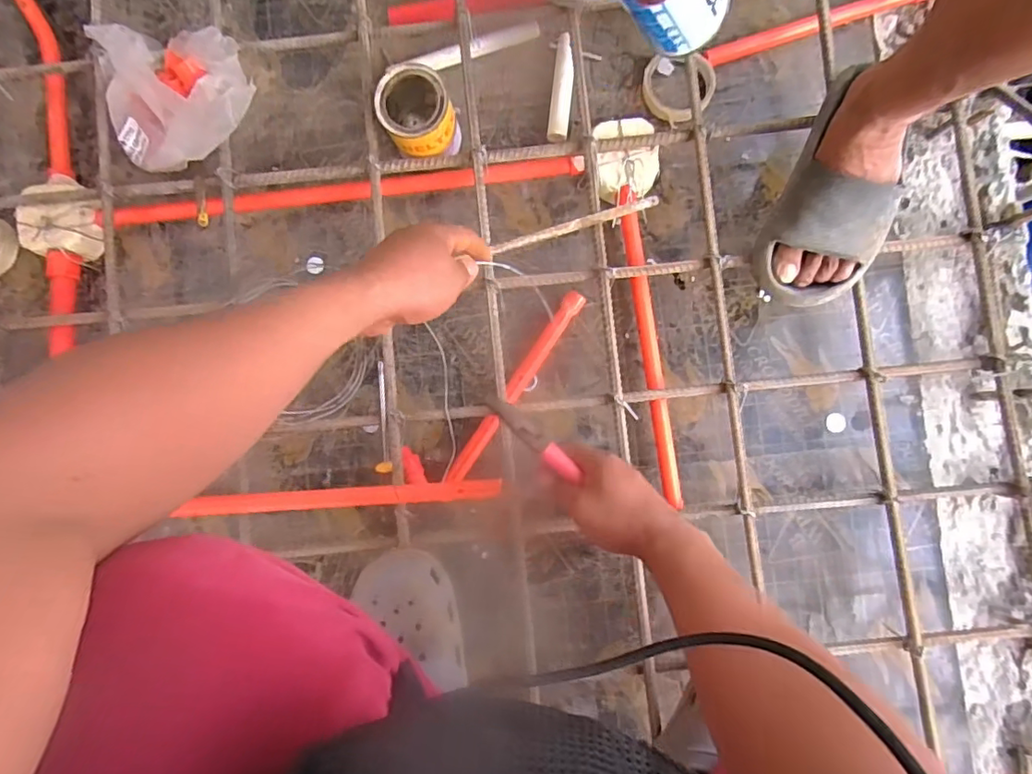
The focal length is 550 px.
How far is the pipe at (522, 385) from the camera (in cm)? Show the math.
Edges: (578, 293), (453, 483)
Physical span ≈ 28.7 cm
Span in pixels = √((578 - 453)² + (483 - 293)²) = 227 px
Distance from the camera = focal length · physical span / span in pixels = 550 · 28.7 / 227 = 69.5 cm
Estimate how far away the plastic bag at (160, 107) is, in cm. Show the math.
Edges: (105, 90), (255, 90)
Physical span ≈ 18.1 cm
Span in pixels = 255 - 105 = 150 px
Distance from the camera = focal length · physical span / span in pixels = 550 · 18.1 / 150 = 66.4 cm
